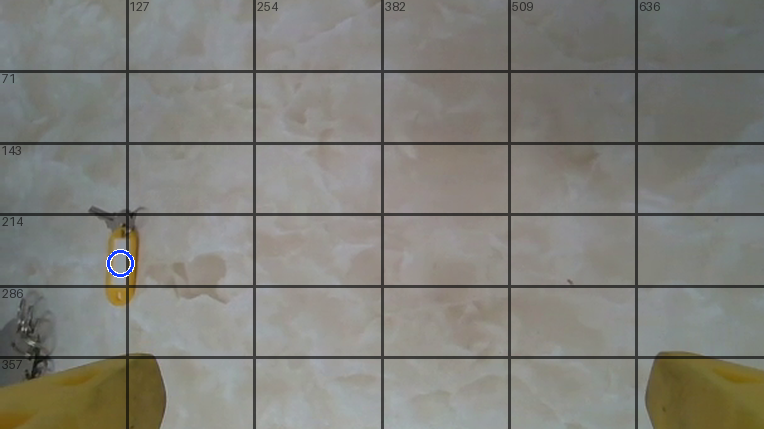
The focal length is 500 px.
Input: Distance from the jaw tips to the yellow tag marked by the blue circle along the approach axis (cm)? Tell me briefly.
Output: 18.9 cm in the pointing direction.
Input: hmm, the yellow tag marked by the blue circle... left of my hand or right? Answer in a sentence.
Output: The answer is left.
